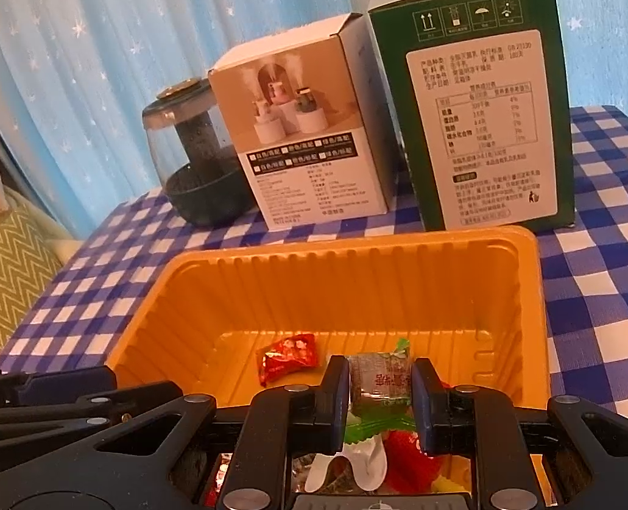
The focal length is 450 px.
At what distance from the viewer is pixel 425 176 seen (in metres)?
0.33

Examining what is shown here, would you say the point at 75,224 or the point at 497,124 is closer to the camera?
the point at 497,124

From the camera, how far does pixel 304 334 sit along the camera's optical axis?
1.066 ft

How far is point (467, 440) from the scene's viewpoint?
0.278 ft

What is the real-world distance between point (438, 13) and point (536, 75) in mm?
80

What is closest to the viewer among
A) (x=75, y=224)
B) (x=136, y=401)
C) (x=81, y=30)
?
(x=136, y=401)

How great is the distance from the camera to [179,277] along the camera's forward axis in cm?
34.9

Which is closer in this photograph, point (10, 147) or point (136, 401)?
point (136, 401)

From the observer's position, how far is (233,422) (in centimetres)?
8.7

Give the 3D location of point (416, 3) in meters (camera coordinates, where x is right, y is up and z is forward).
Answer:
(0.060, 0.160, 0.253)

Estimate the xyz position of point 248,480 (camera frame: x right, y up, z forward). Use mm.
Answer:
(-11, -34, 63)

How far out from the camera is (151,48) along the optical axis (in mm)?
786

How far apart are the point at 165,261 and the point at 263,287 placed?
0.23 metres

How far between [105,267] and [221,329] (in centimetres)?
28.7

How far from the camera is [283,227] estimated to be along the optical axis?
19.02 inches

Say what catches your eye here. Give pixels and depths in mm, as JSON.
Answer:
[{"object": "green-wrapped brown snack", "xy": [381, 381], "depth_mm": 128}, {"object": "tray", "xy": [345, 259], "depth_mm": 294}]

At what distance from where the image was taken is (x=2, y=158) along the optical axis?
3.918 feet

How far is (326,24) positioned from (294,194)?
17.1 cm
